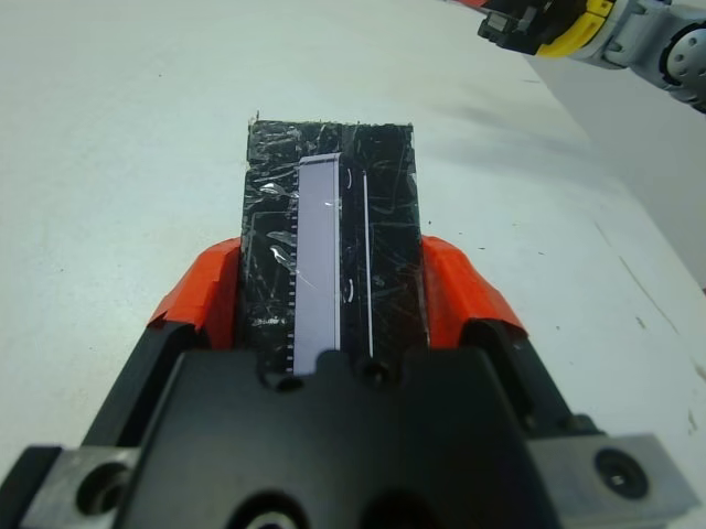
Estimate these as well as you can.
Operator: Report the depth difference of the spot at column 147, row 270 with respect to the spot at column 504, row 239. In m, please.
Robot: -0.051m
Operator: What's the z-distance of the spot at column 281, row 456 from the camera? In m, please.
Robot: 0.044m
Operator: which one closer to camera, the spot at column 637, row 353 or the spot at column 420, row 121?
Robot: the spot at column 637, row 353
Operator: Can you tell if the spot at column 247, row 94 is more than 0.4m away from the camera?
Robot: no
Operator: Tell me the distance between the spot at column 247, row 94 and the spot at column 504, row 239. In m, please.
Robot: 0.205m
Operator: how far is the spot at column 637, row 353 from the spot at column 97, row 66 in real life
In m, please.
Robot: 0.374m
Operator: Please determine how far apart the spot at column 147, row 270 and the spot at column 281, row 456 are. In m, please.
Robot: 0.122m
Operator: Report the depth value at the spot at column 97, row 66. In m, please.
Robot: 0.235m
